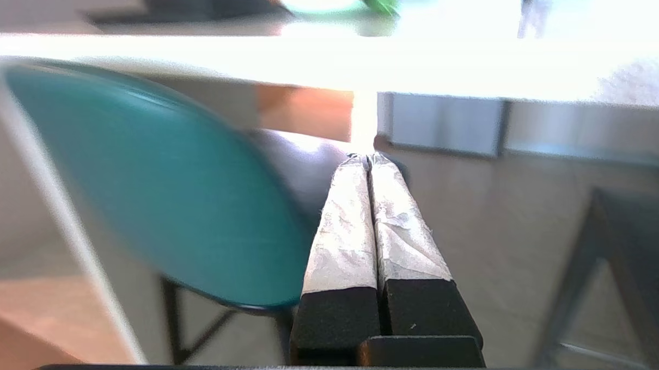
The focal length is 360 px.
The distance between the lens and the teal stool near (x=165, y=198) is 31.2 cm.
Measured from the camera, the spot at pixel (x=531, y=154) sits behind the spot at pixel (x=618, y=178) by 25.0 cm.
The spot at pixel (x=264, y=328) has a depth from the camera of 103.8 cm.
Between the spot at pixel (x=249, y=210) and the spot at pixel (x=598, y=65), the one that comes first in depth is the spot at pixel (x=598, y=65).
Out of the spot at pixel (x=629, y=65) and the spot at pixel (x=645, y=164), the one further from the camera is the spot at pixel (x=645, y=164).
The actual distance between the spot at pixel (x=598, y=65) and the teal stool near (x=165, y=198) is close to 33.8 cm.
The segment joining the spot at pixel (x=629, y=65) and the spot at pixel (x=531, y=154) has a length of 185.0 cm.
